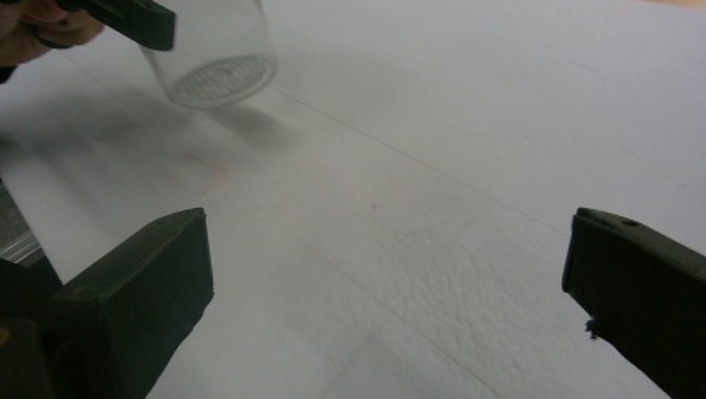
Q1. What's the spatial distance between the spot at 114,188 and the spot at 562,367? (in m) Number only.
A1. 0.290

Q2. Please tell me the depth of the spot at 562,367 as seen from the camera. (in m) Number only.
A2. 0.156

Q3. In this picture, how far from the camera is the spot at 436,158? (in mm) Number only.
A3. 242

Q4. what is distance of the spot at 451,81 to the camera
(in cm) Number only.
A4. 29.6

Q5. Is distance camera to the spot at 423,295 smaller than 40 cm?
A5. yep

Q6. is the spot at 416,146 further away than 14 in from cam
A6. nope

